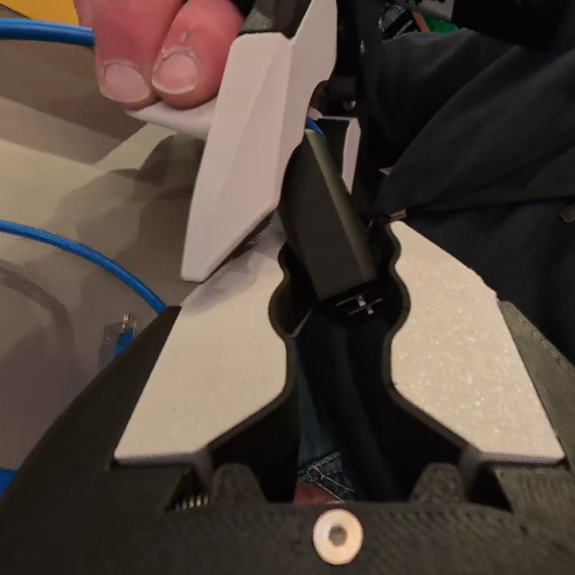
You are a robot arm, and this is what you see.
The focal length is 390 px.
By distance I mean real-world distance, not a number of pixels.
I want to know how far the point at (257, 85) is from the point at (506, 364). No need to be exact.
Around 3in.

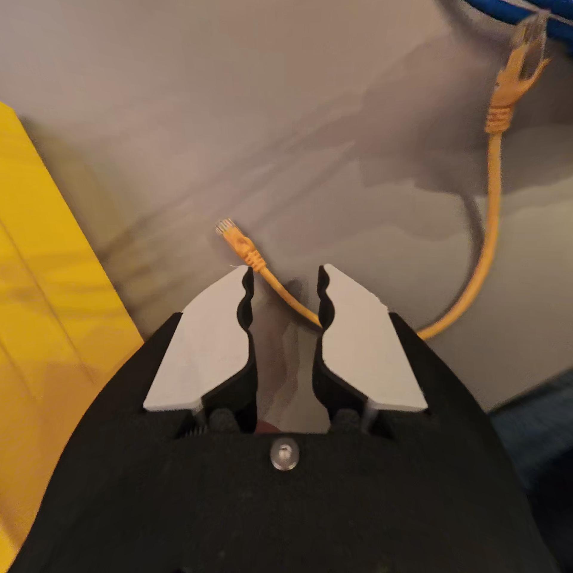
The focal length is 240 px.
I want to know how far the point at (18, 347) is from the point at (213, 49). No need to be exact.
Around 8in.

